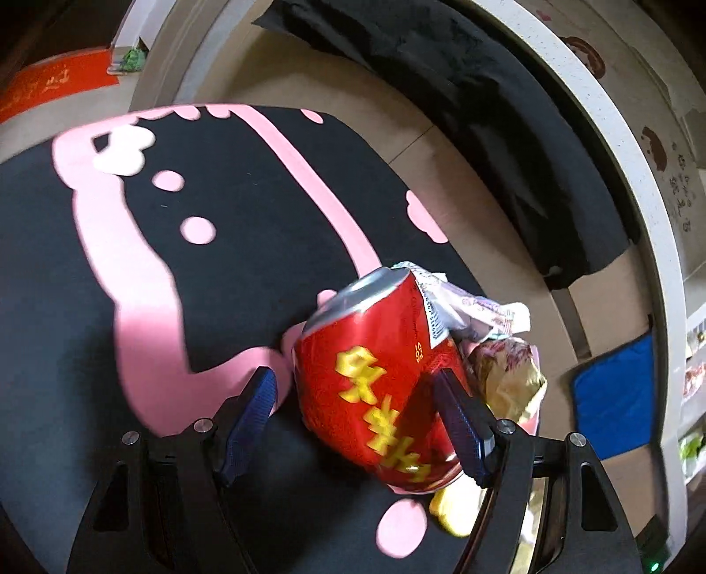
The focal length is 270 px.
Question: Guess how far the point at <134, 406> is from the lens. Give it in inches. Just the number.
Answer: 3

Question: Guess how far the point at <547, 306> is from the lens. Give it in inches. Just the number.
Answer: 13

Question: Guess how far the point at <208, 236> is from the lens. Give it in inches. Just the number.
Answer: 5

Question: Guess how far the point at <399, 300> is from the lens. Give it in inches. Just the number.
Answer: 4

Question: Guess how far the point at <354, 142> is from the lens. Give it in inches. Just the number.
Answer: 13

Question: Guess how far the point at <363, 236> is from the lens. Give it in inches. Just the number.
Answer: 9

